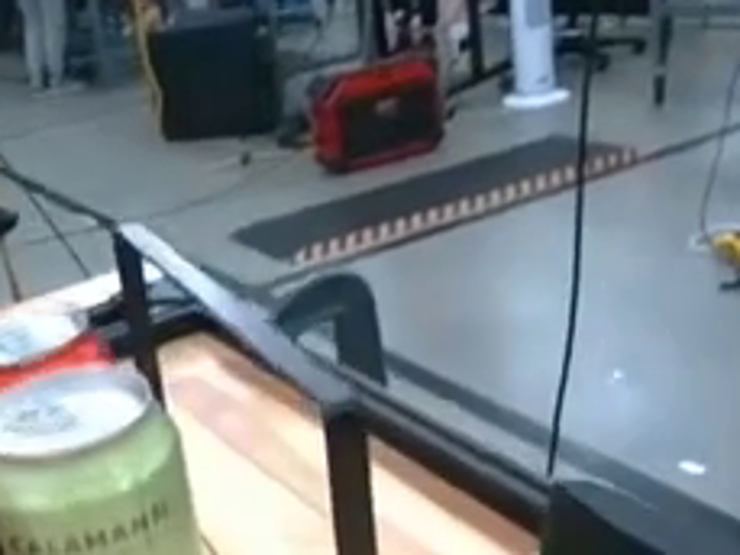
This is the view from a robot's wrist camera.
1. Which is nearer to us in this shot, pixel [521, 20] or pixel [738, 450]?
pixel [738, 450]
2. Give me the depth of pixel [576, 534].
approx. 0.11 m
3. Is pixel [735, 230] at a shallower depth than pixel [289, 195]? Answer yes or no.
yes
4. Can you tell if pixel [631, 169] is more than 3 m away from the camera? Answer yes or no.
yes
5. distance from camera to pixel [718, 401]?
approx. 2.32 m
